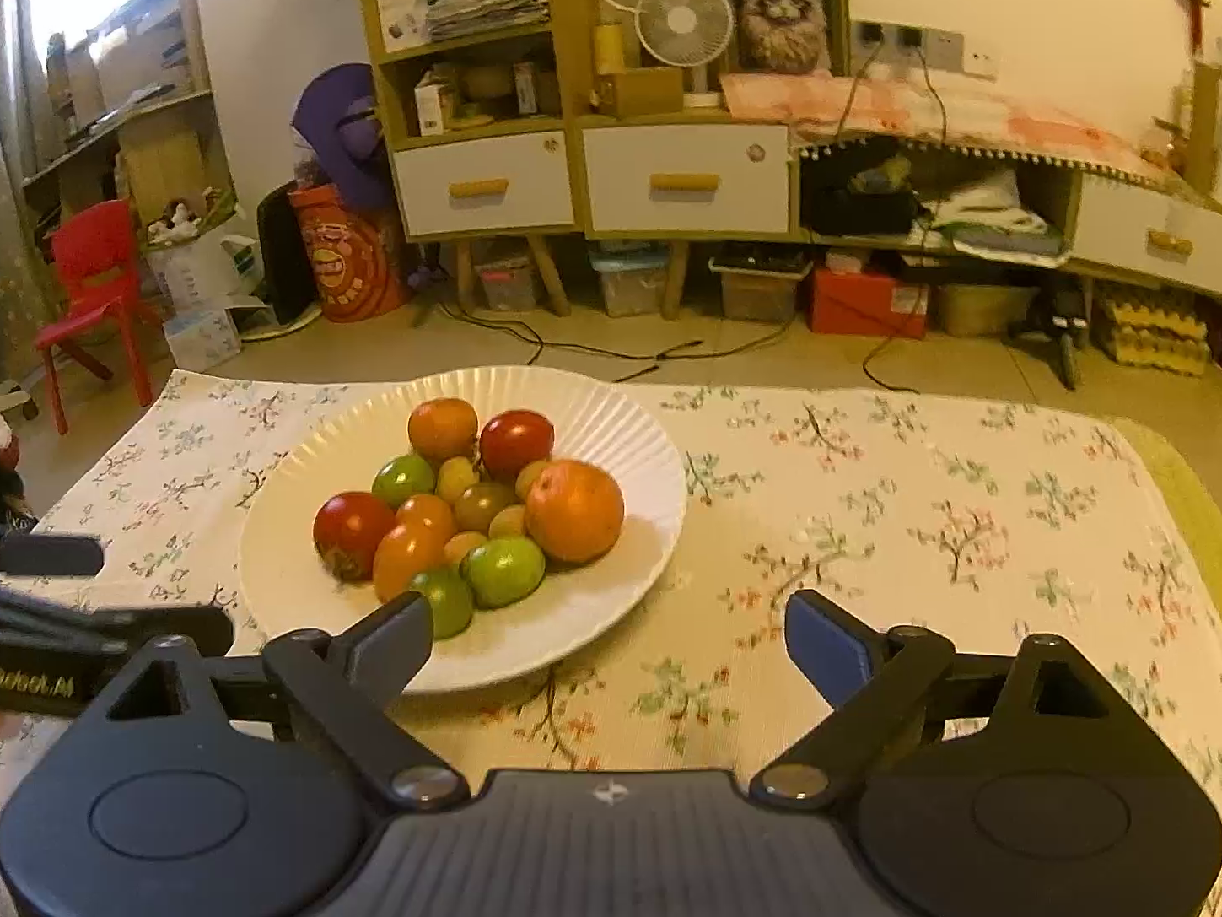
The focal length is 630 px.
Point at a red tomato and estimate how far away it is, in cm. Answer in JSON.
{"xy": [352, 525], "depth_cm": 25.9}
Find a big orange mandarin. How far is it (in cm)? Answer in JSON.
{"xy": [573, 505], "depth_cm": 25.0}
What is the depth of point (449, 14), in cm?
90.8
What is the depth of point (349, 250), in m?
1.307
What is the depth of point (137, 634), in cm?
13.8
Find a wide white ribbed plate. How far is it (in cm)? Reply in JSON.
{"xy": [601, 425], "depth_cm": 32.1}
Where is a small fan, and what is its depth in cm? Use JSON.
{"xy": [686, 22], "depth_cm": 95.2}
